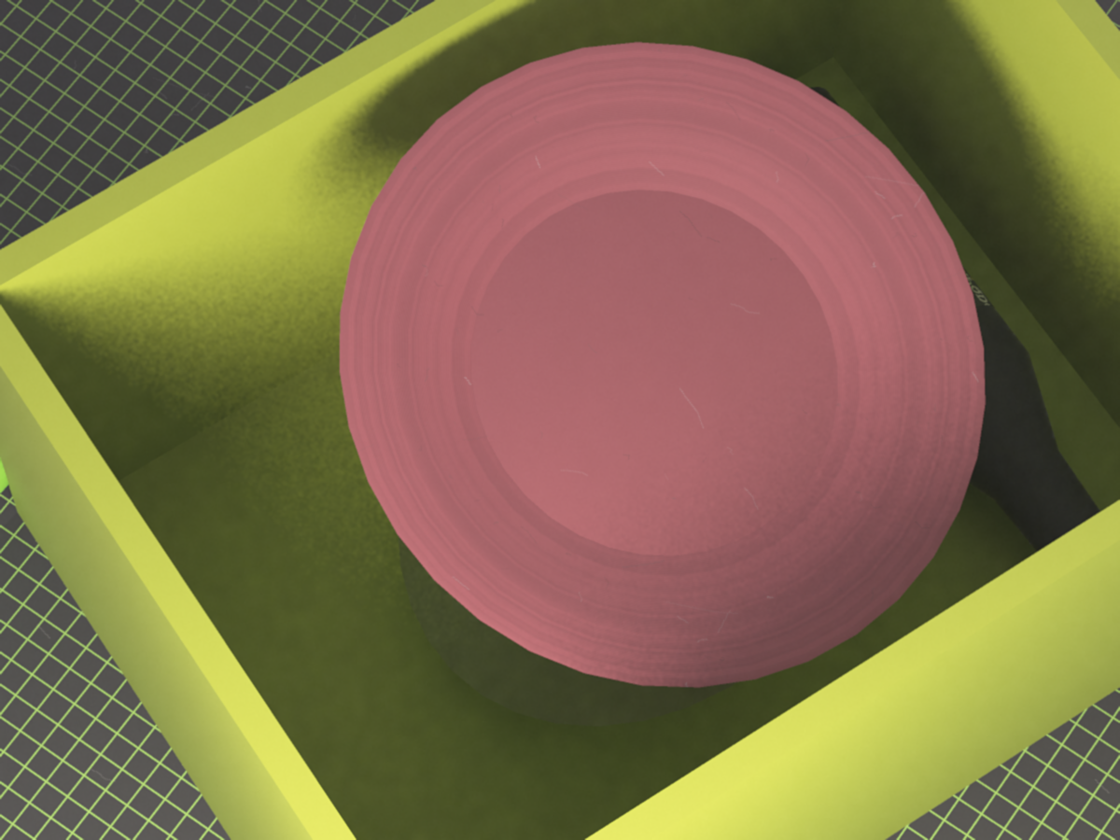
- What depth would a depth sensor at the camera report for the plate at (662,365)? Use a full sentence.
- The image puts the plate at (662,365) at a depth of 1.4 meters.
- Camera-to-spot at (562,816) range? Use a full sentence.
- The estimated depth of the spot at (562,816) from the camera is 1.5 meters.
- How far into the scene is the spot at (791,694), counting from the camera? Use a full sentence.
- The spot at (791,694) sits 1.5 meters from the camera.
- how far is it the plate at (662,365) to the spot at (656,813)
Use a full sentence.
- From the plate at (662,365) to the spot at (656,813) it is 0.2 meters.
